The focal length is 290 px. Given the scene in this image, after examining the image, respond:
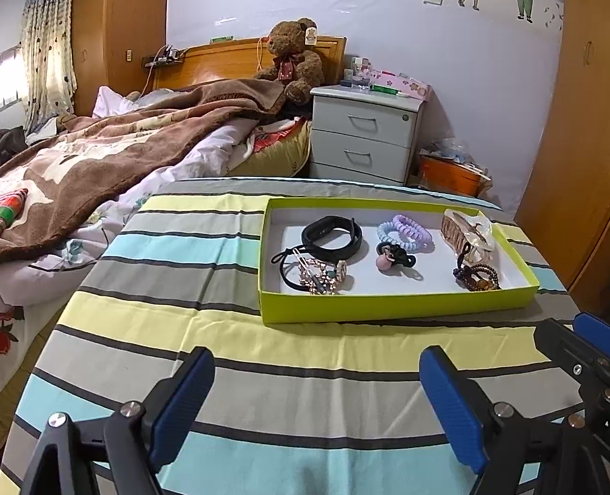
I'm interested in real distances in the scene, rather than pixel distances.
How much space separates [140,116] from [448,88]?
1441 mm

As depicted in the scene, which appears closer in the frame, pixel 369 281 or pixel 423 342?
pixel 423 342

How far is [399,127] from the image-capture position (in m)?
0.919

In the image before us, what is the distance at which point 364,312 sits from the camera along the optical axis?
216 mm

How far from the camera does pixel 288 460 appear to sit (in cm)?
13.7

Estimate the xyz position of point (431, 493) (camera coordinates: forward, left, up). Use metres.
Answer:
(0.114, -0.076, -0.147)

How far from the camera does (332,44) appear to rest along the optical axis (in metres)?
1.162

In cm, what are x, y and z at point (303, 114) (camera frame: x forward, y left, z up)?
(110.6, 1.0, 55.1)

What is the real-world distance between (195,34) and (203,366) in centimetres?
221.7

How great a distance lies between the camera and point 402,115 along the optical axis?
0.890m

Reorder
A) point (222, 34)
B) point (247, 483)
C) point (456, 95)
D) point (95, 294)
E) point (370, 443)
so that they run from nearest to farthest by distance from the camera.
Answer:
point (247, 483) → point (370, 443) → point (95, 294) → point (456, 95) → point (222, 34)

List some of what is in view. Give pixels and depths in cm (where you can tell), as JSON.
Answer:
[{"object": "teddy bear", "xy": [294, 61], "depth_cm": 106.5}, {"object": "pink-and-black hair tie", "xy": [391, 258]}, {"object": "brown bead bracelet", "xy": [477, 275]}, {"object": "brown blanket", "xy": [84, 173], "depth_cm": 56.5}, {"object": "black band", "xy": [332, 234]}, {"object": "lime green tray", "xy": [395, 309], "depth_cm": 21.6}]

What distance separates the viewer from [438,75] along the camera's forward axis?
1.103 meters

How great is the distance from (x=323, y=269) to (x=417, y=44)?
1401mm

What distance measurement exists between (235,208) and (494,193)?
1.415 m

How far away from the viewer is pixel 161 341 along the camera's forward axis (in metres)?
0.199

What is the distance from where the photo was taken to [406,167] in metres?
1.007

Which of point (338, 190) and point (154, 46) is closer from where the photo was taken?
point (338, 190)
